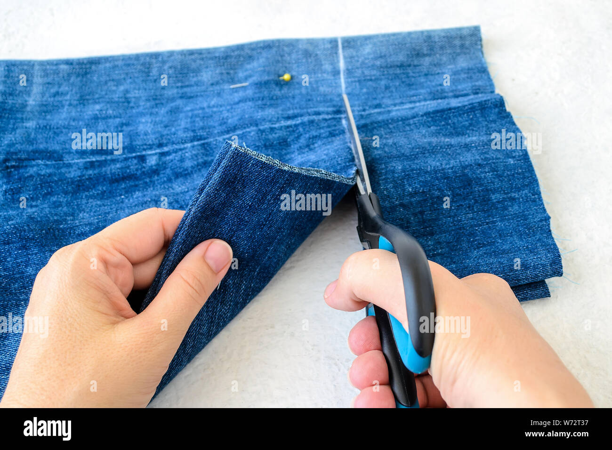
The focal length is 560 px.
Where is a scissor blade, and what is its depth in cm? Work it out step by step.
Pixel: (357, 150)
Edge pixels: (344, 93), (367, 194)
Size in pixels = sqrt((367 - 344)^2 + (194 - 93)^2) = 104 px
Real size ≈ 7.8 cm
Distance from the camera = focal length * real size / size in pixels = 560 * 7.8 / 104 = 42.0 cm
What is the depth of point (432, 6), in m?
0.58
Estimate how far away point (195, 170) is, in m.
0.46
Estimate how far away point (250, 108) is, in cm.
48.6
